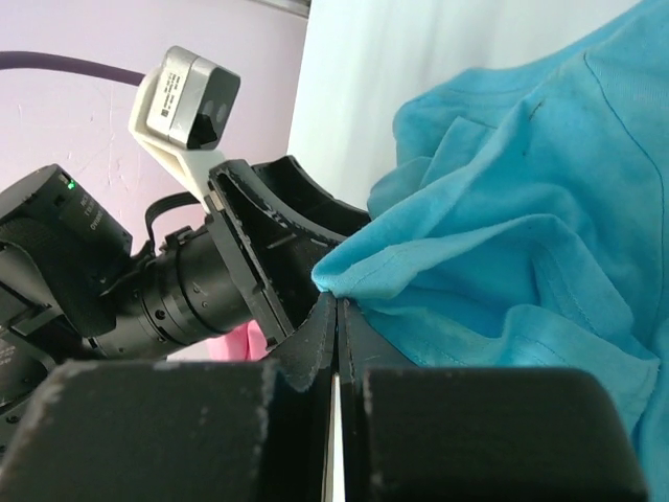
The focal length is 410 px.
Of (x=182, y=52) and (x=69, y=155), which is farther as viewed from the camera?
(x=69, y=155)

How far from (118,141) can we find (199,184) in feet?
1.457

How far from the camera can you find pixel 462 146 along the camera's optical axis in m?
0.249

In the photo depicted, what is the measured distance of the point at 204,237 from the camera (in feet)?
0.710

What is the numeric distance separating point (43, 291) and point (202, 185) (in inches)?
3.70

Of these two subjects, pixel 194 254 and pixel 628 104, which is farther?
pixel 194 254

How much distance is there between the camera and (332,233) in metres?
0.185

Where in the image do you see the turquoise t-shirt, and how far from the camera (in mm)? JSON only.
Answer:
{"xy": [523, 209], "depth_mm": 179}

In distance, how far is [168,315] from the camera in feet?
0.716

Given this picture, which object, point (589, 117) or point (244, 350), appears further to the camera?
point (244, 350)

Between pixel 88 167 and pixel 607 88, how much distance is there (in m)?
0.590

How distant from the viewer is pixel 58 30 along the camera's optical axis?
51.0 centimetres

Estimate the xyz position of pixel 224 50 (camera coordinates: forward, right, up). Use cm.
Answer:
(58.8, -16.0, 22.8)

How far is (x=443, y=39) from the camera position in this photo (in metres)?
0.300

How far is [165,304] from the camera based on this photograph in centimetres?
21.8

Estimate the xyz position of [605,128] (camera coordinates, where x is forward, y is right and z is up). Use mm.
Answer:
(169, 105, 35)

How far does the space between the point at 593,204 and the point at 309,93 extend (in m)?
0.409

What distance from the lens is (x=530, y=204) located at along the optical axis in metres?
0.179
